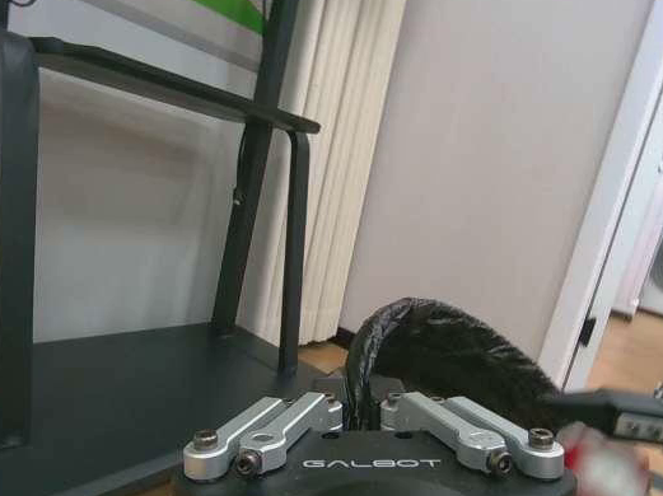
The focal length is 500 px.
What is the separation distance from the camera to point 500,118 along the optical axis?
4.222 ft

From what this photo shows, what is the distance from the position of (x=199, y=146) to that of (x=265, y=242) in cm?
26.4

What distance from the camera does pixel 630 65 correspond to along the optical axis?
1.124m

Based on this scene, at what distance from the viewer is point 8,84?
23.65 inches

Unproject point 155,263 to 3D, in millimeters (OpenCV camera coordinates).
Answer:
(-399, 38, 1138)

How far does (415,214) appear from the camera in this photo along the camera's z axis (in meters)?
1.416

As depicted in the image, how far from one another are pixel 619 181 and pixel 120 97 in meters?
1.067

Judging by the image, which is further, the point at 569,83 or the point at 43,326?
the point at 569,83

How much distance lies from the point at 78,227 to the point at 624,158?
1.160 m

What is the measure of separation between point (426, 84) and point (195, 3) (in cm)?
64.4

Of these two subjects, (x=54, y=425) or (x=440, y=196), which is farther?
(x=440, y=196)

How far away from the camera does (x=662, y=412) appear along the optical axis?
28.3cm

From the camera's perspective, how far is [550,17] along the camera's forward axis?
1.222 metres

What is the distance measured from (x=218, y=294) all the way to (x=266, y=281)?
124mm

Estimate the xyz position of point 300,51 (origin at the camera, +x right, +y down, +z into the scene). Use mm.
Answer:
(-69, -438, 1144)

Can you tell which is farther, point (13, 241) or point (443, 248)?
point (443, 248)

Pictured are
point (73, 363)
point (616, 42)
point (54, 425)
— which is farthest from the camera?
point (616, 42)

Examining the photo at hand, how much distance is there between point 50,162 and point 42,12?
0.244m

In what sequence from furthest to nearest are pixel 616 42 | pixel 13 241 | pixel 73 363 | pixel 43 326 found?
pixel 616 42, pixel 43 326, pixel 73 363, pixel 13 241

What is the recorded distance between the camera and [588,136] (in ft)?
3.852

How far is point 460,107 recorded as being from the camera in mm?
1346

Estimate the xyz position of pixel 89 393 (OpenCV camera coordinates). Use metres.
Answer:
(-0.391, 0.236, 0.795)

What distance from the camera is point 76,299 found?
1002 millimetres
